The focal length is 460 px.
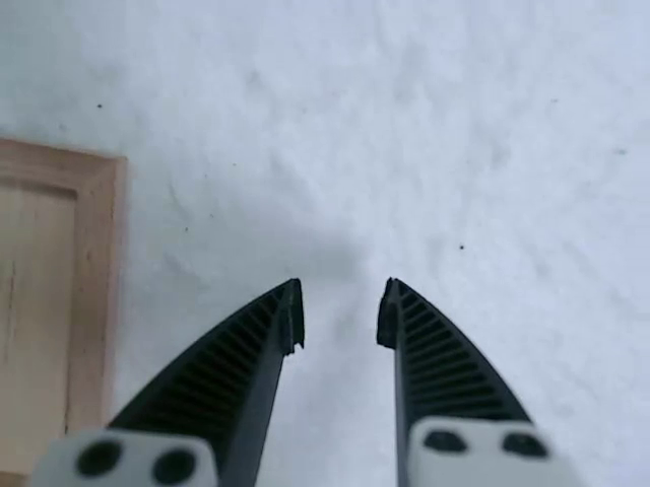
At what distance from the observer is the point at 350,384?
144 mm

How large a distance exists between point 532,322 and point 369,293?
4.9 cm

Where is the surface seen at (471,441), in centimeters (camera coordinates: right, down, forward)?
(2.5, 3.3, 7.6)

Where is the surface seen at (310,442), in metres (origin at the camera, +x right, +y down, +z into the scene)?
(-0.003, 0.066, 0.149)

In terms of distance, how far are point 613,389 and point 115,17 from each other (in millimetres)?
179

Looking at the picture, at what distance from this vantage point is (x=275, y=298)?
0.117 m

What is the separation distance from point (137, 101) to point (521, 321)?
127 millimetres

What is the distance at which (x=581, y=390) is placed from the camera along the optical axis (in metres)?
0.141

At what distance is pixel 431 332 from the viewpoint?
0.107 metres

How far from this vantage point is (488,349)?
0.459 ft

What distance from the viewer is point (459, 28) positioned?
0.395 feet

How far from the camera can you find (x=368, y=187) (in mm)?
130

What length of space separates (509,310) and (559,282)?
0.053ft

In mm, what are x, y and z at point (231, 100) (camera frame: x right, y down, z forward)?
(-24, -37, 127)

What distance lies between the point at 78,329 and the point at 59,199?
3.9cm

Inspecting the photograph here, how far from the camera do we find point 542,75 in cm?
12.2

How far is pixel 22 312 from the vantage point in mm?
138
